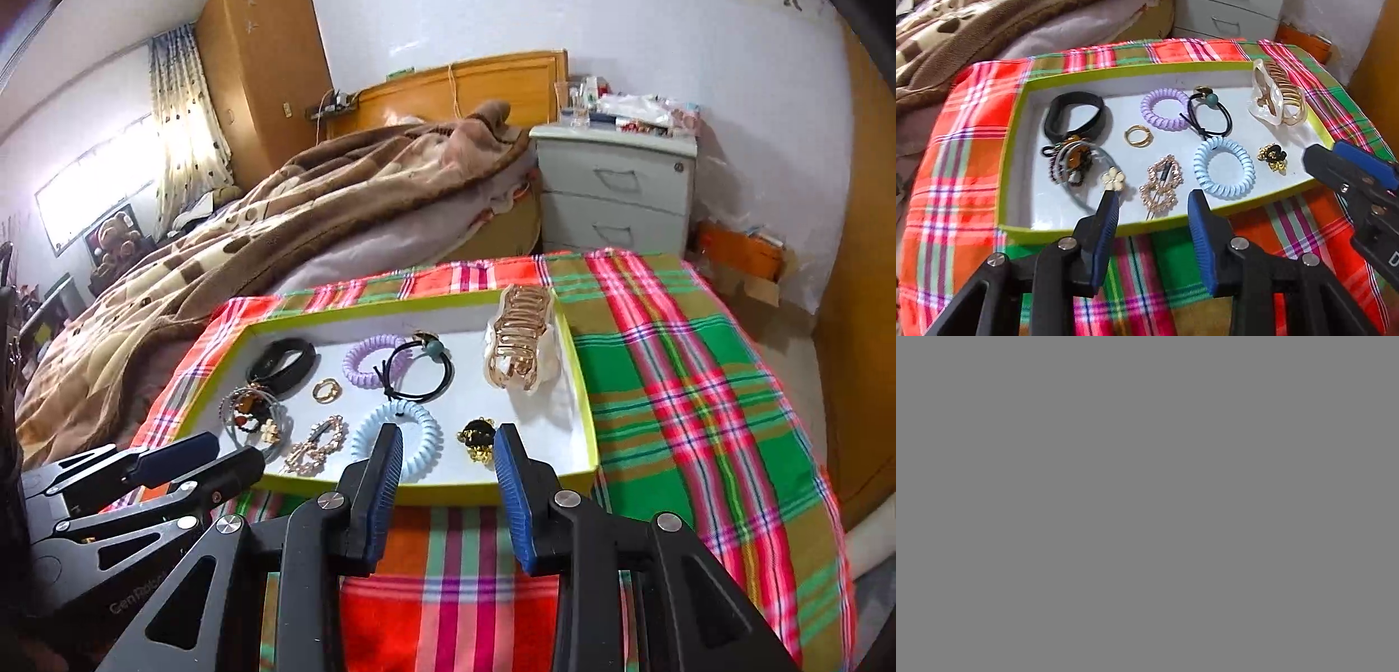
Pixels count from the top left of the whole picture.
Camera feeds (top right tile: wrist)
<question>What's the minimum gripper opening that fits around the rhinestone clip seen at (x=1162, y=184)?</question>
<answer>Approximately 0.035 meters</answer>
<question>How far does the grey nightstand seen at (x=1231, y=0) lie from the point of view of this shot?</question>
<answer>Approximately 0.717 meters</answer>
